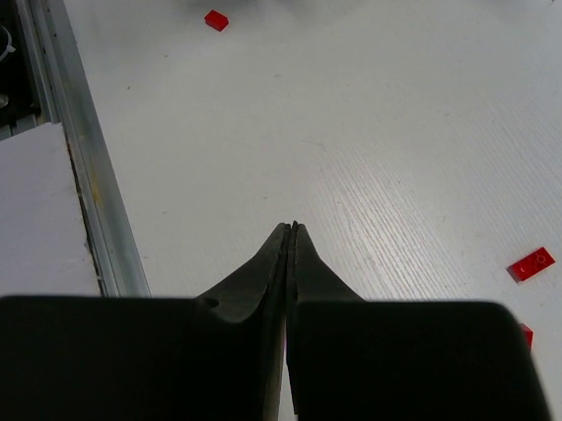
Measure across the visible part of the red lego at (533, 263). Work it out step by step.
Physical size ~ 3.6 cm
Edge pixels: (512, 276), (550, 254)
Size in pixels = sqrt((550 - 512)**2 + (276 - 254)**2) = 44 px
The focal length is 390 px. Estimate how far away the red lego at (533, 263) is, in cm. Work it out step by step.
Depth = focal length * physical size / size in pixels = 390 * 3.6 / 44 = 31.9 cm
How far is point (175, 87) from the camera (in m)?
0.437
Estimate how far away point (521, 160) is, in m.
0.377
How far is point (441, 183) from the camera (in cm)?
37.5
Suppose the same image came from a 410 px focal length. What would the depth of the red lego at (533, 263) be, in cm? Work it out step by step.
Depth = focal length * physical size / size in pixels = 410 * 3.6 / 44 = 33.5 cm
